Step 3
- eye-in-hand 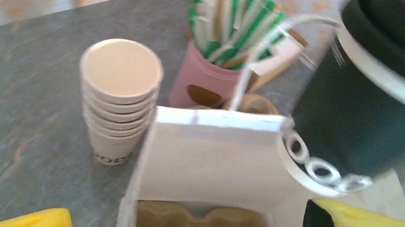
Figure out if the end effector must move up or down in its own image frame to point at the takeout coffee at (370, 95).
Up.
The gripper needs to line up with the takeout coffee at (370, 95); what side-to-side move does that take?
0.087 m to the right.
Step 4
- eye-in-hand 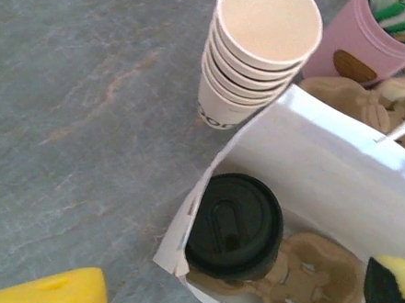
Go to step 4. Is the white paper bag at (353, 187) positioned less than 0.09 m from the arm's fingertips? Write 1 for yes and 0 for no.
0
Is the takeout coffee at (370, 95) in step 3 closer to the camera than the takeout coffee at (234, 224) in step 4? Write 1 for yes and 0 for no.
1
